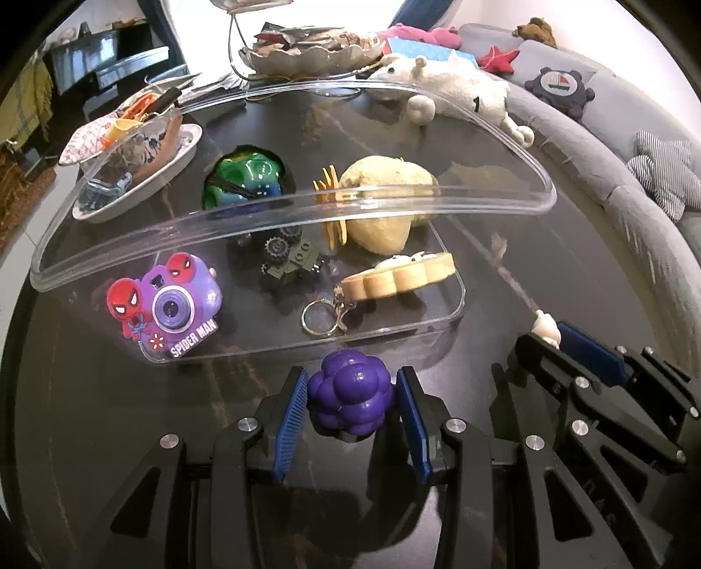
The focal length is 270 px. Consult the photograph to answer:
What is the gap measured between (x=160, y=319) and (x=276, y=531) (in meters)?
0.122

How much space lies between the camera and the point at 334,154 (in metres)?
0.259

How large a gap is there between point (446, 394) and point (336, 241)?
0.365 ft

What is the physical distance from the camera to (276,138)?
28.1 cm

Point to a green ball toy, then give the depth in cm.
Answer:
(243, 184), 13.4 cm

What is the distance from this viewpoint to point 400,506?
103 mm

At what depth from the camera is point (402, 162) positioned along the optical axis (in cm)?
15.9

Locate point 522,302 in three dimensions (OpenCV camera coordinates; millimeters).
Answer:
(124, -1, 169)

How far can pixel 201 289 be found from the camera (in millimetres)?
129

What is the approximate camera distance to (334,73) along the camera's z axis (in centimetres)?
35.4

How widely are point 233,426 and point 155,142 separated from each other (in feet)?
1.063

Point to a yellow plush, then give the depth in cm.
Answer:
(381, 233), 15.6 cm

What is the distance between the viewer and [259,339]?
0.478 ft

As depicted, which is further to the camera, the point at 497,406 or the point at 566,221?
the point at 566,221

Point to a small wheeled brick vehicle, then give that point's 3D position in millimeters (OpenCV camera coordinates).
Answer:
[289,261], at (-34, -24, 148)

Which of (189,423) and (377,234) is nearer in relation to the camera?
(189,423)

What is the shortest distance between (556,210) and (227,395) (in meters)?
0.372

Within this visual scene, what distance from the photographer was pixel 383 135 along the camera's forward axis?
293mm

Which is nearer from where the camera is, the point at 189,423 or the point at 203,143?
the point at 189,423

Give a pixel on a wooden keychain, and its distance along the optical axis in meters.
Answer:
(394, 276), 0.112 meters

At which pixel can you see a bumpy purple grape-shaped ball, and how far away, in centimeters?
[351, 396], 10.2 centimeters

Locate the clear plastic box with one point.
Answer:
(436, 321)

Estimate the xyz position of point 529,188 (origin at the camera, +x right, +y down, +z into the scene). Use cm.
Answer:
(8.0, -5.2, 9.4)
